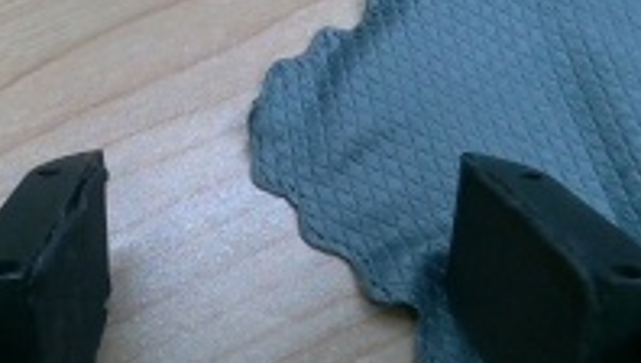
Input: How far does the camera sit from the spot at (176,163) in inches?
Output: Its depth is about 4.6 inches.
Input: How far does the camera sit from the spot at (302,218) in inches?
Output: Its depth is about 4.5 inches.
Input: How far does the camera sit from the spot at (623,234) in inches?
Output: Its depth is about 3.0 inches.
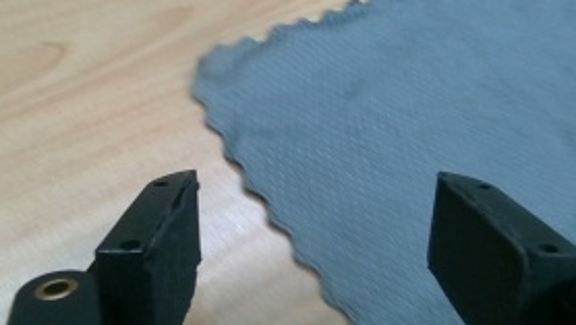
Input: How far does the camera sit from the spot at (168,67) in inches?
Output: Its depth is about 6.3 inches.
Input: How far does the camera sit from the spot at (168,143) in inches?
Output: Its depth is about 5.6 inches.
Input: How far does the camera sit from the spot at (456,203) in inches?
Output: Its depth is about 3.4 inches.
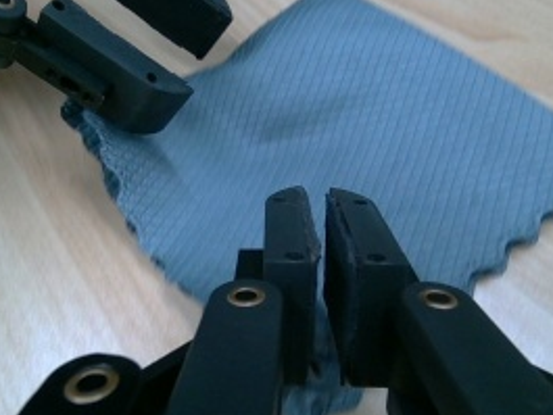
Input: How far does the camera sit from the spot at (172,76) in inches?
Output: Its depth is about 5.0 inches.
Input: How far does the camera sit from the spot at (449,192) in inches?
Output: Its depth is about 5.2 inches.
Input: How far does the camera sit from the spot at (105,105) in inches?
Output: Its depth is about 5.1 inches.
